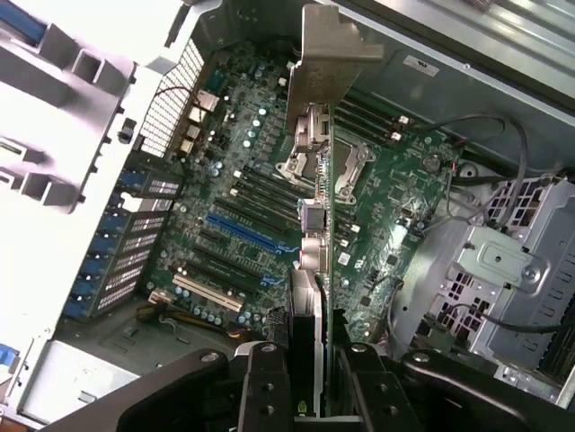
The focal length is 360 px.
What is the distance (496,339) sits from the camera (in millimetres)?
347

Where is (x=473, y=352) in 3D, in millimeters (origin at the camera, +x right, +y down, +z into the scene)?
(187, 131, 349)

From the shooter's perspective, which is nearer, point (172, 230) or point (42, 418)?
point (42, 418)

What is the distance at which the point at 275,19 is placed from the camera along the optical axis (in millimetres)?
335

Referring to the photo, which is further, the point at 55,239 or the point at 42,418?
the point at 55,239

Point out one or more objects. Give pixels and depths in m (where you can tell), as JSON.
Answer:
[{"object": "gpu", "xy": [327, 180]}, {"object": "motherboard", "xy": [243, 180], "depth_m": 0.408}]

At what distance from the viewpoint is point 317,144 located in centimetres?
14.3

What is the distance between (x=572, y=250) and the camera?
13.65 inches

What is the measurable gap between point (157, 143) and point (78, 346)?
0.632 ft

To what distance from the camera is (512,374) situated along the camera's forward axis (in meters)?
0.335

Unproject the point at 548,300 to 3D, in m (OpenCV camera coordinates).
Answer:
(0.261, 0.079, 0.348)

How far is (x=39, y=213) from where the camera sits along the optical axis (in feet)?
1.424

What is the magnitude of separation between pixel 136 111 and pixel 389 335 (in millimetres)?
360

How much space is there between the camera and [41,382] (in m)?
0.277

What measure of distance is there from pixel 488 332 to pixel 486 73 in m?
0.242

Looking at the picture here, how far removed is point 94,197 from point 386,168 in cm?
30.5

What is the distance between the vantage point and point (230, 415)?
10.0 centimetres
